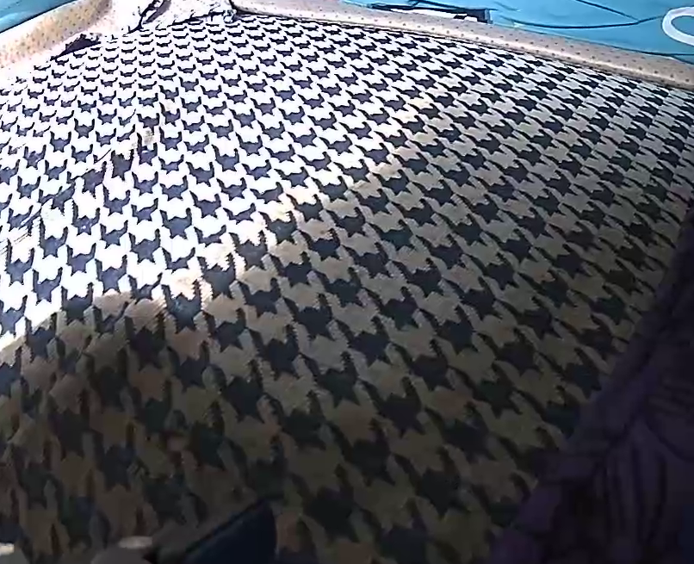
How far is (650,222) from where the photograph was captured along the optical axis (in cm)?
29.0

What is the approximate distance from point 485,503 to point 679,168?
0.254 metres

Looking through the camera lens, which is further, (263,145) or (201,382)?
(263,145)

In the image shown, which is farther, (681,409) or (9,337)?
(9,337)

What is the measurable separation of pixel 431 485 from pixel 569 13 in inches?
17.97

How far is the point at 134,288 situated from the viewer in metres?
0.262

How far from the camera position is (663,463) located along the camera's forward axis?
0.464 feet

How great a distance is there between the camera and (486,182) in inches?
12.76

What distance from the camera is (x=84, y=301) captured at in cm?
25.5

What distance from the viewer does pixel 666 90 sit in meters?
0.427

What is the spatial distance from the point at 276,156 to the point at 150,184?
0.240 ft

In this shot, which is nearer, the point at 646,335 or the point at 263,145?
the point at 646,335

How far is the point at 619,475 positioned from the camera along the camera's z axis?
0.147m

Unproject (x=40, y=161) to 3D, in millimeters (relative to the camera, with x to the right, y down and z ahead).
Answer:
(-189, -76, 355)

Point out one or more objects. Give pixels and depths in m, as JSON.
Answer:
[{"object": "houndstooth-patterned bed cover", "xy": [262, 244], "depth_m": 0.281}]

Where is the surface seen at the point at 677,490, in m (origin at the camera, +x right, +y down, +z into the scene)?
(0.080, 0.051, 0.136)

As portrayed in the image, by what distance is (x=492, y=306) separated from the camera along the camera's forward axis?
0.246 metres

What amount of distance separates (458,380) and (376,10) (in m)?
0.438
